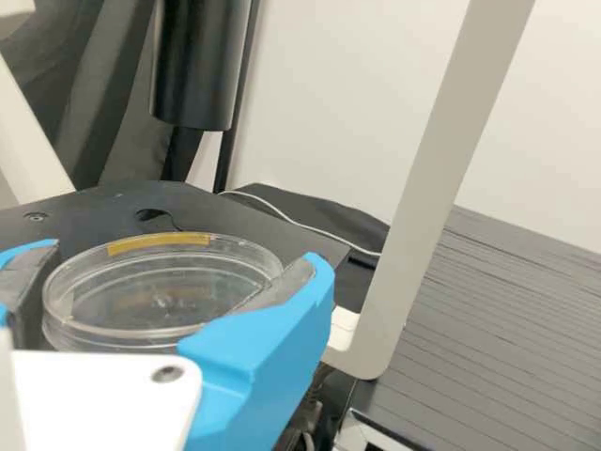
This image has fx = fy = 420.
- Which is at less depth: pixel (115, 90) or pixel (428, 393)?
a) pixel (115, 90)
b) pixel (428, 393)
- b
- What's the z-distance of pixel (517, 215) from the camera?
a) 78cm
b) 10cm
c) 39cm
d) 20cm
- a
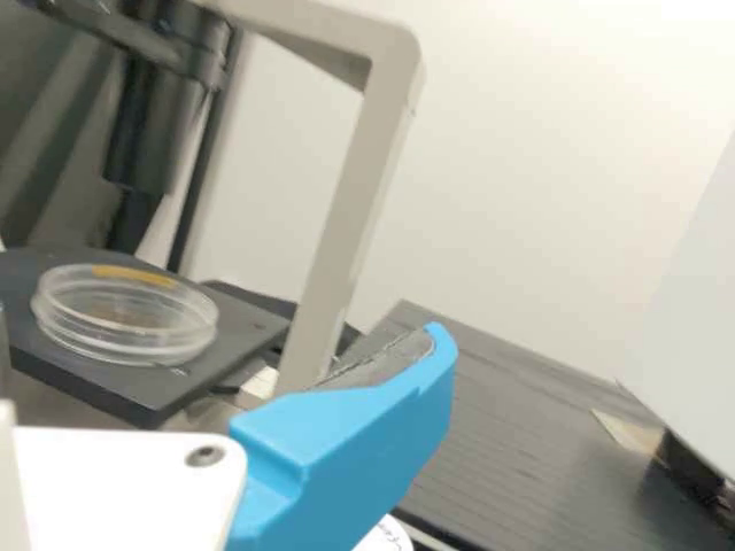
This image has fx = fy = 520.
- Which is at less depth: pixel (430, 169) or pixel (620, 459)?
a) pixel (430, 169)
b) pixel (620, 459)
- b
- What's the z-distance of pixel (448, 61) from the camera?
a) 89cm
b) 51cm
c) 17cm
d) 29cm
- a
